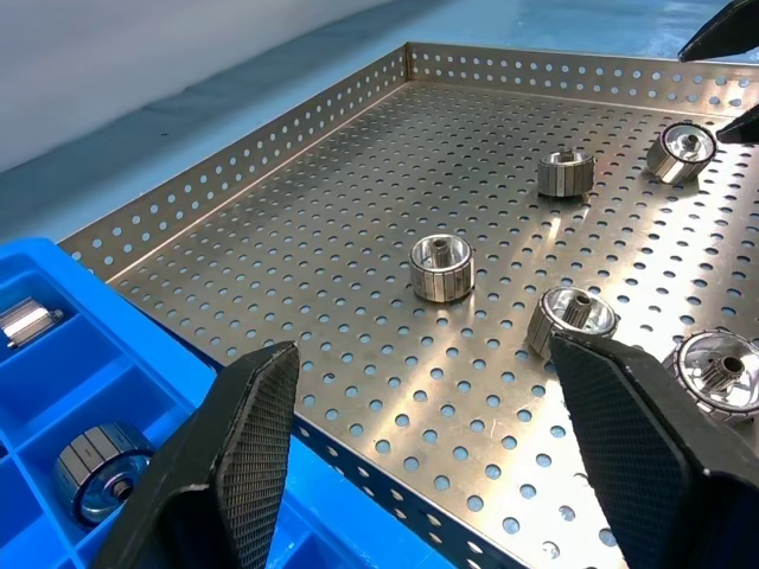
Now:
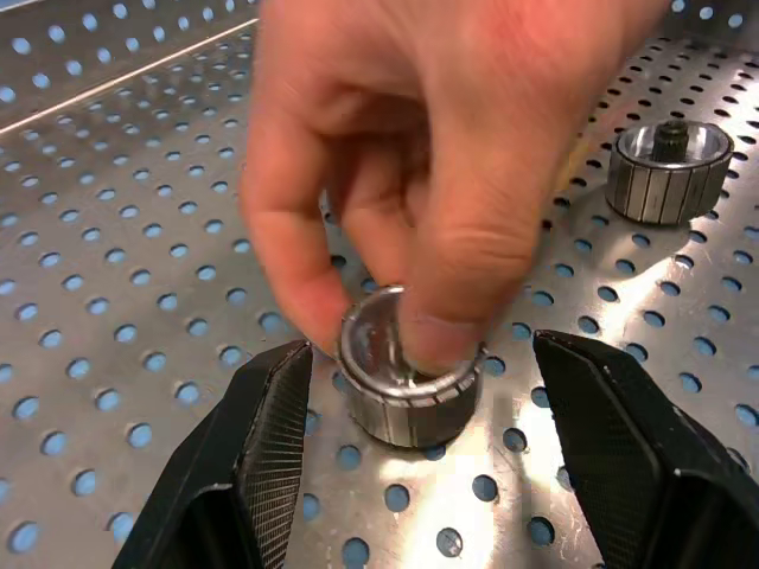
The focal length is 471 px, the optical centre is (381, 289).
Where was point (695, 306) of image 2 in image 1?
[586, 231]
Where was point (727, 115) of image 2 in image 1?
[616, 137]
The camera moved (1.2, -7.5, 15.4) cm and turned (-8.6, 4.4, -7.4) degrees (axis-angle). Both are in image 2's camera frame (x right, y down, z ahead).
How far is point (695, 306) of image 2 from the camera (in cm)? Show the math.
In image 1: (586, 231)
Lens distortion: small
Corrected for the turn = (586, 231) rotated by (8.6, -4.4, 7.4) degrees = (559, 185)
Disparity in x = 559 - 695 = -136 px
Pixels from centre = 559 - 381 = 178 px
Depth = (focal length × move right - pixels from centre × move ahead) / disparity = (471 × 1.2 - 178 × 15.4) / (-136) = (565.2 - 2741.2) / (-136) = -2176 / (-136) = 16.0 cm
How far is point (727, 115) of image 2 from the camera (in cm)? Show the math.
In image 1: (616, 137)
Lens distortion: small
Corrected for the turn = (616, 137) rotated by (8.6, -4.4, 7.4) degrees = (606, 93)
Disparity in x = 606 - 727 = -121 px
Pixels from centre = 606 - 381 = 225 px
Depth = (focal length × move right - pixels from centre × move ahead) / disparity = (471 × 1.2 - 225 × 15.4) / (-121) = (565.2 - 3465) / (-121) = -2899.8 / (-121) = 24.0 cm
